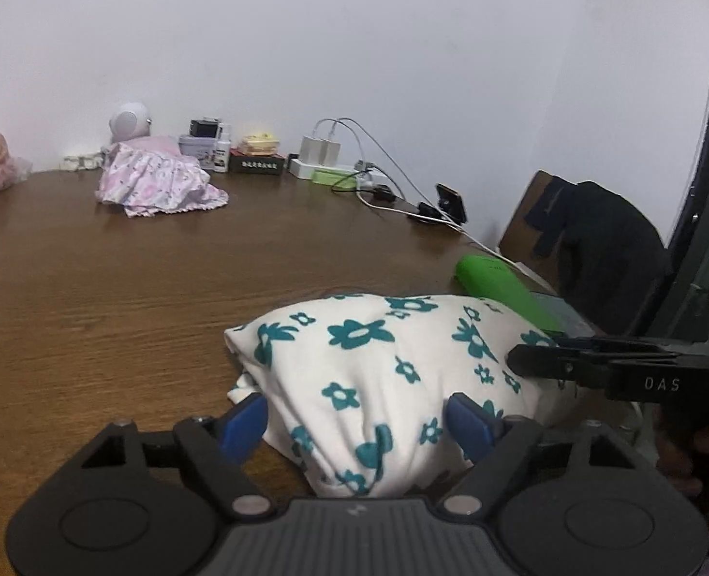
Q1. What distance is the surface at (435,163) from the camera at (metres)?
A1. The camera is 0.930 metres from the surface at (435,163).

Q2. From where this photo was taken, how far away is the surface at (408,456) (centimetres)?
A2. Estimated at 12.4 centimetres.

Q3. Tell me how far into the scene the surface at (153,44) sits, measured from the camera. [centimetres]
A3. That's 52.7 centimetres.

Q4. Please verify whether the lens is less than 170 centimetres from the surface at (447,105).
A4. Yes

